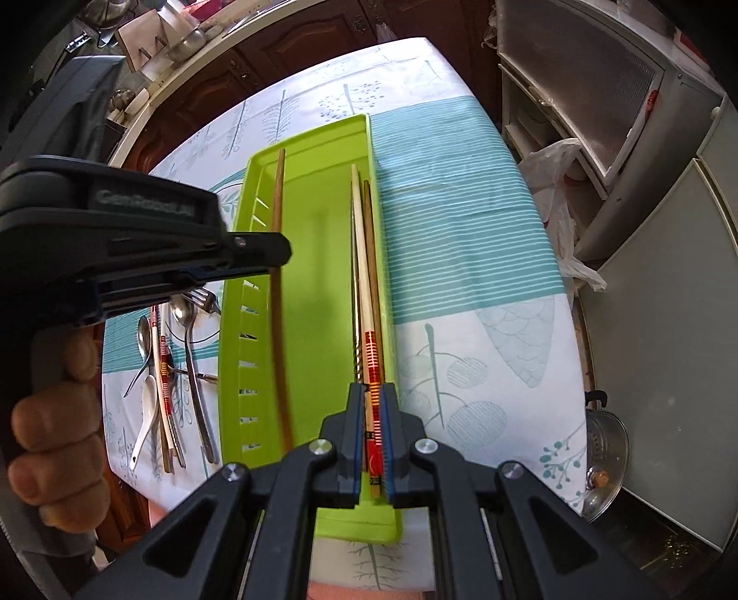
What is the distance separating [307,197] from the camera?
237mm

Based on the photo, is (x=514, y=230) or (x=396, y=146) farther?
(x=396, y=146)

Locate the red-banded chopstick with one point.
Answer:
(371, 360)

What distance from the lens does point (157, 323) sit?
0.282 meters

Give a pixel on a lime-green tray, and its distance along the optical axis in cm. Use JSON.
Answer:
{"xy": [318, 153], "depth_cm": 22.1}

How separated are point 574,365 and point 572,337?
18 mm

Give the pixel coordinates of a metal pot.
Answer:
(604, 443)

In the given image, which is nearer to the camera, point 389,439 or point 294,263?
point 389,439

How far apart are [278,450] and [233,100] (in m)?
0.966

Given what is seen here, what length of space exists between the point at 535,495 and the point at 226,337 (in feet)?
0.625

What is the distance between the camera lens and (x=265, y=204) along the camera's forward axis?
23.0 centimetres

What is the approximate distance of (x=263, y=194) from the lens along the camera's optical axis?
227mm

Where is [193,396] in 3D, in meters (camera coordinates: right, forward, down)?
(-0.171, 0.228, 0.076)

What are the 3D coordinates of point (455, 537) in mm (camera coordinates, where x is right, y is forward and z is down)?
(18, 45, 47)

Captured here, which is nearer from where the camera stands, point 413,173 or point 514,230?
point 514,230

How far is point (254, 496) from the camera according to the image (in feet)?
0.203

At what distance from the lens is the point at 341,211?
0.221 metres

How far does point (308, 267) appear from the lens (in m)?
0.218

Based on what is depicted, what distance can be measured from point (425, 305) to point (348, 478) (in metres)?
0.134

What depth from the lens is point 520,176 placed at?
0.185 m
